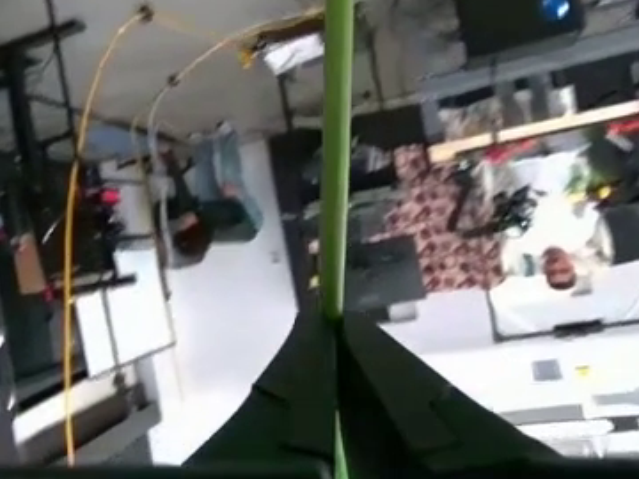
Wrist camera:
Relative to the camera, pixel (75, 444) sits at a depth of 3.9 m.
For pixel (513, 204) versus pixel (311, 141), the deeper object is pixel (311, 141).
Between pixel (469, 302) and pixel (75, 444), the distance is 2.9 m.
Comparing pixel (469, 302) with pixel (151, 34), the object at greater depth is pixel (469, 302).
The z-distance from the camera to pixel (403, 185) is 3.3 m.
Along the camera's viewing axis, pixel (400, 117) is 3.3 m out.
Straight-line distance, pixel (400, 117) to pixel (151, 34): 1.4 m.
